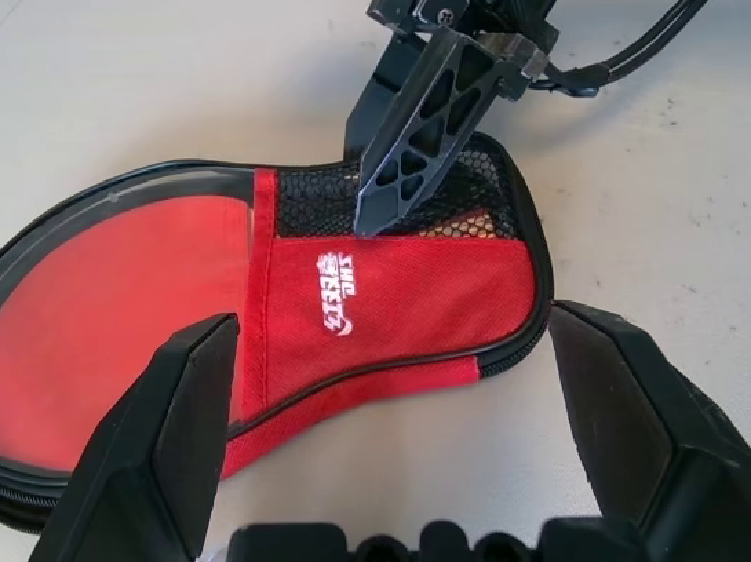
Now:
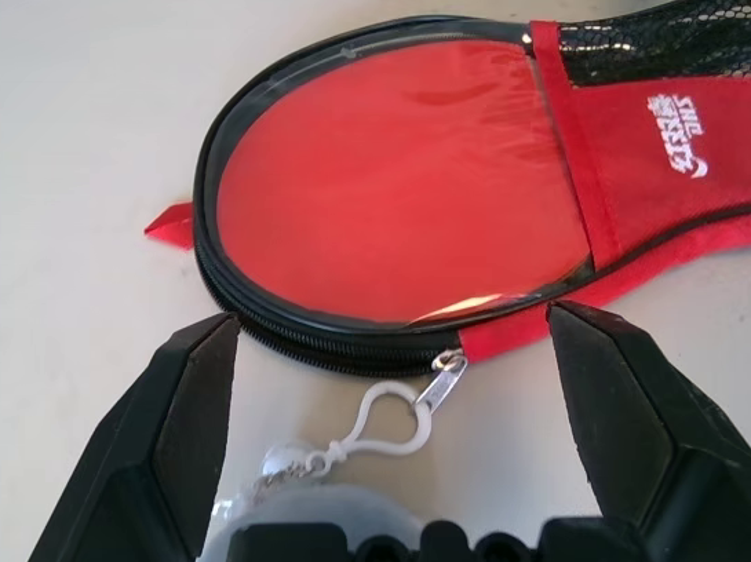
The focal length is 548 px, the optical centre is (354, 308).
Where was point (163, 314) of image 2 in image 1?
hidden
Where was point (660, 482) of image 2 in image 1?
on the gripper
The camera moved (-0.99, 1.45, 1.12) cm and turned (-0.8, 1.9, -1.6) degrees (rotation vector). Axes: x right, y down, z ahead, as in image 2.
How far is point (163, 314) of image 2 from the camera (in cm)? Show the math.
Same point in image 1: hidden, so can't triangulate
Depth by eye ≈ 23.7 cm
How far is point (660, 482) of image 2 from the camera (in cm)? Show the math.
Same point in image 1: it moves with the camera, so can't triangulate
Depth by eye ≈ 7.8 cm
